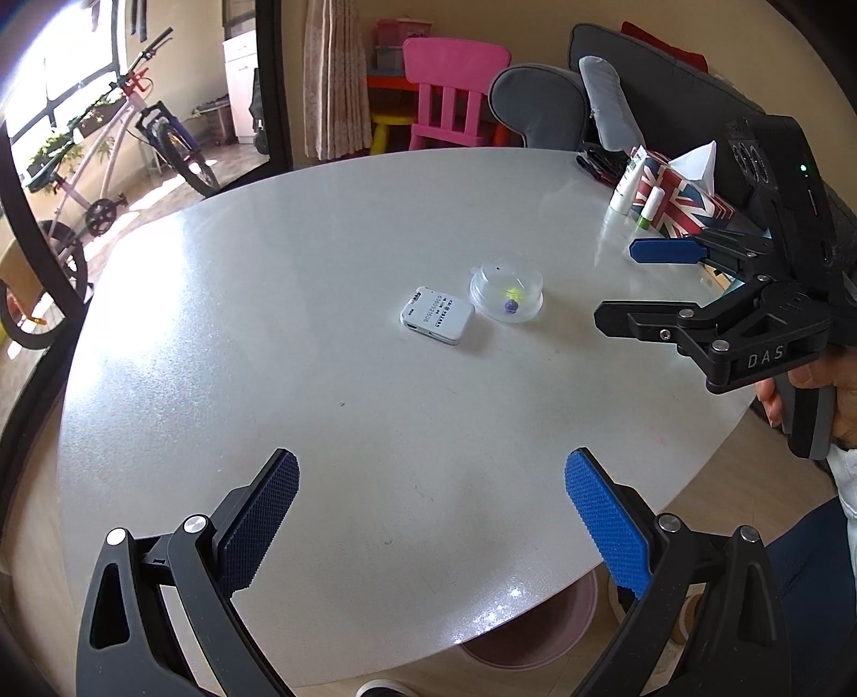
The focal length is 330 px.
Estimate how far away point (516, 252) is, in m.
0.298
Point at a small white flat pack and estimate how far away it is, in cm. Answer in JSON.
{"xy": [436, 321], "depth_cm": 23.0}
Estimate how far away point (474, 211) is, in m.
0.335
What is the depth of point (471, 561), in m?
0.152
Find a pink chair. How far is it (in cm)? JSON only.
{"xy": [449, 91], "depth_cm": 83.1}
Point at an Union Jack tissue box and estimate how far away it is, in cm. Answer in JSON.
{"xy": [681, 203], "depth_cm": 32.1}
